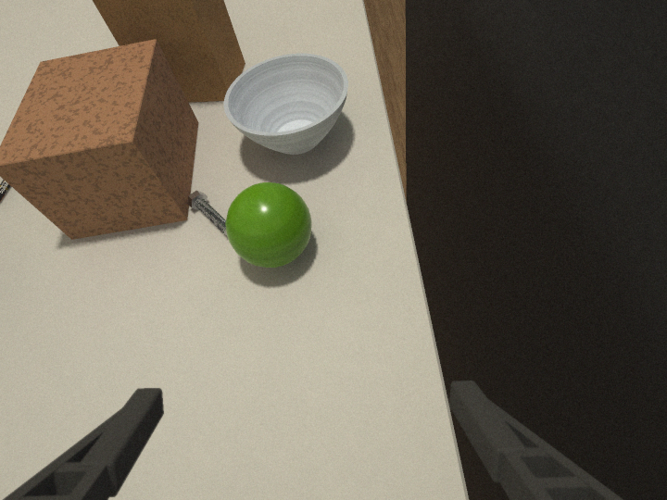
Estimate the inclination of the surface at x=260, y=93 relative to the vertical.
30 deg.

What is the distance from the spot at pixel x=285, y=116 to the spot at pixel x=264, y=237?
0.188 m.

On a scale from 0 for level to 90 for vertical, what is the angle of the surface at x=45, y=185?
90 deg.

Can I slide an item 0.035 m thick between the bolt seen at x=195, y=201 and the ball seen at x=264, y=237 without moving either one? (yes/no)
No.

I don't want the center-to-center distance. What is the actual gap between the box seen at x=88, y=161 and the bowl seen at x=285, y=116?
0.051 m.

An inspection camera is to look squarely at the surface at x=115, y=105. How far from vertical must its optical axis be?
0 deg.

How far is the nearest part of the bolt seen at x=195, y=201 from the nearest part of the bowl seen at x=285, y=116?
0.066 m.

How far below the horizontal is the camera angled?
56 deg.

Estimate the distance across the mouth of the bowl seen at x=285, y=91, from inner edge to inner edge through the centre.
0.107 m.

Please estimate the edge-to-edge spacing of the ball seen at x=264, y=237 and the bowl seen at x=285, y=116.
0.046 m.

